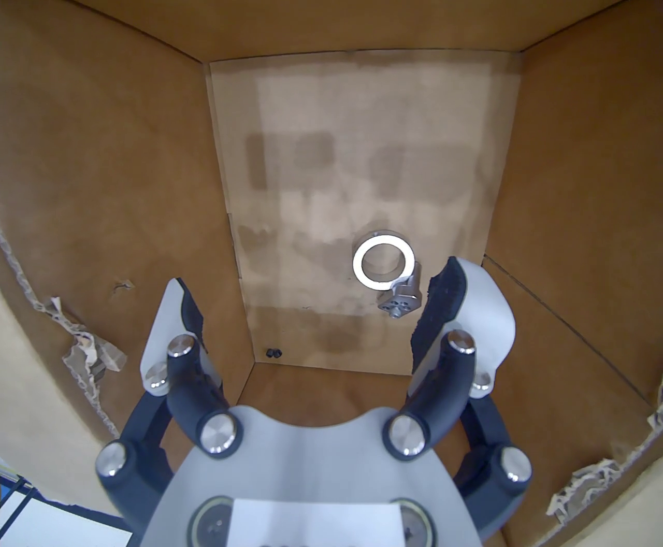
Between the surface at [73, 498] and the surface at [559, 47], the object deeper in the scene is the surface at [73, 498].
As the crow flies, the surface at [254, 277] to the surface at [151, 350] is 15.5 cm.
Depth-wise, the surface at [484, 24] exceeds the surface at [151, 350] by 2.5 cm.
